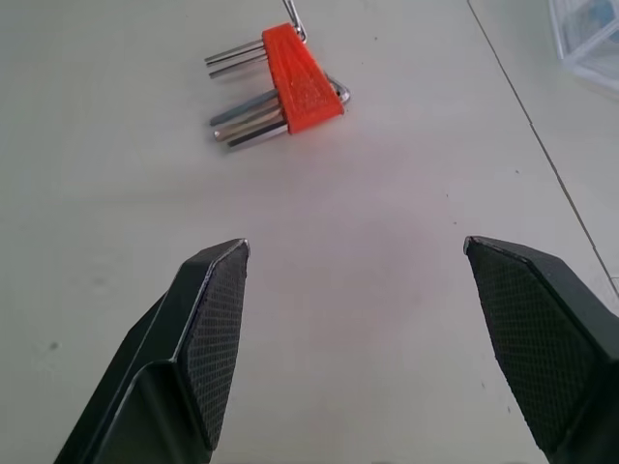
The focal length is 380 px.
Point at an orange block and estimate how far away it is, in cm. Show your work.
Location: (310, 101)
Edges: (277, 26), (318, 124)
Span in the image = √((318 - 277)² + (124 - 26)²) = 106 px
Actual span ≈ 5.2 cm
Depth = focal length × actual span / span in the image = 380 × 5.2 / 106 = 18.6 cm
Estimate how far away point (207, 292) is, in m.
0.071
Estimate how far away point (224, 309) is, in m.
0.080
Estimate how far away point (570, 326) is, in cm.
6.2
